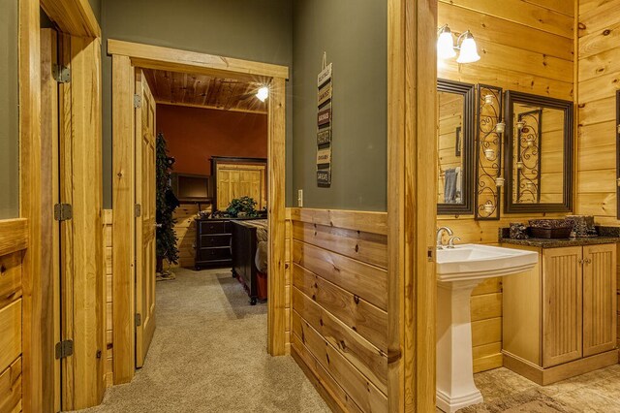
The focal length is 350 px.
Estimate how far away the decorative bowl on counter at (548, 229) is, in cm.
253.1
